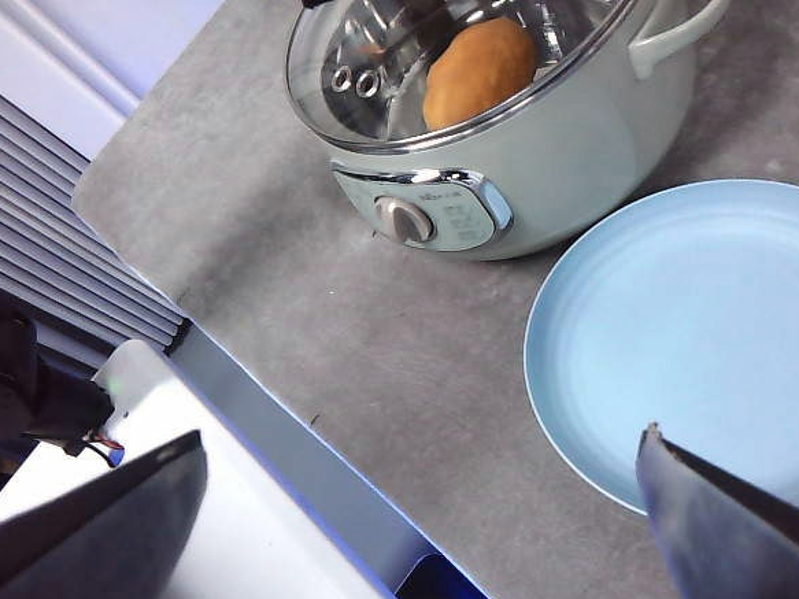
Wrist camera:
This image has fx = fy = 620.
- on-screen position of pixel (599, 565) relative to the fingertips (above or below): below
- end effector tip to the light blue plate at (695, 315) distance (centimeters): 27
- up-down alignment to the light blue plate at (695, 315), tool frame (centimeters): down: 5
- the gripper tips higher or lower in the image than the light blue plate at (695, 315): lower
